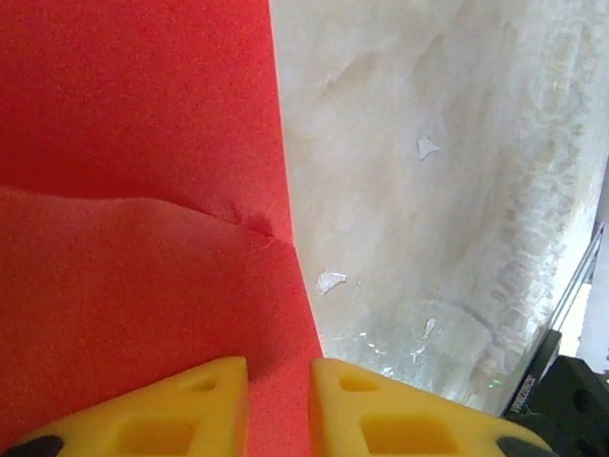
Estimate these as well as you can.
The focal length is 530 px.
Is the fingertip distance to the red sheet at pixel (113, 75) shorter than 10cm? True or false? True
